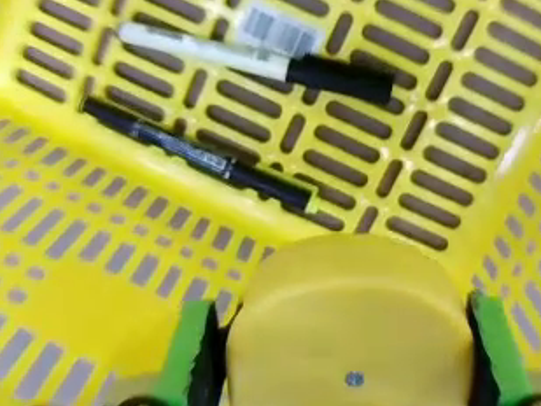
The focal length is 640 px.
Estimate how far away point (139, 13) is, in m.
0.305
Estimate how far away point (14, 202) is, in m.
0.255
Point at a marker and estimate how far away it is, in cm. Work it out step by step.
Location: (323, 74)
Endpoints: (119, 26), (391, 90)
Span in pixels = √((391 - 119)² + (90 - 26)²) = 279 px
Physical span ≈ 13.5 cm
Depth = focal length · physical span / span in pixels = 640 · 13.5 / 279 = 31.0 cm
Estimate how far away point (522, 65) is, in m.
0.301
